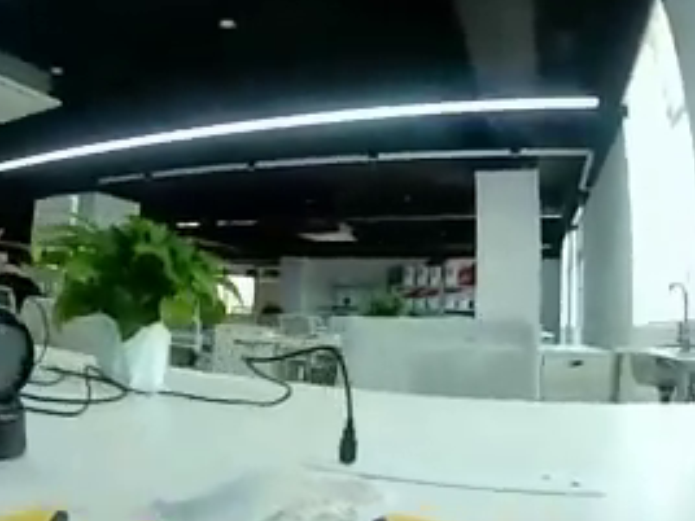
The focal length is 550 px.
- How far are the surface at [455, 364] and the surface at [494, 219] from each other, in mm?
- In the real scene, the surface at [455, 364] and the surface at [494, 219] are separated by 4337 mm, point to point.
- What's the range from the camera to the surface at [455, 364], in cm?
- From the viewpoint of this photo, the surface at [455, 364] is 115.5 cm away.
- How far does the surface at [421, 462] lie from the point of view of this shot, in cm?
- Measured from the camera, the surface at [421, 462] is 54.1 cm away.
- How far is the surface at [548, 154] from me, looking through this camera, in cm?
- From where the picture was taken, the surface at [548, 154] is about 500.3 cm away.
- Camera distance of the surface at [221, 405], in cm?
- Seen from the camera, the surface at [221, 405] lies at a depth of 79.7 cm.
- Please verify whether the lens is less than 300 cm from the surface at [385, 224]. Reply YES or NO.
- NO
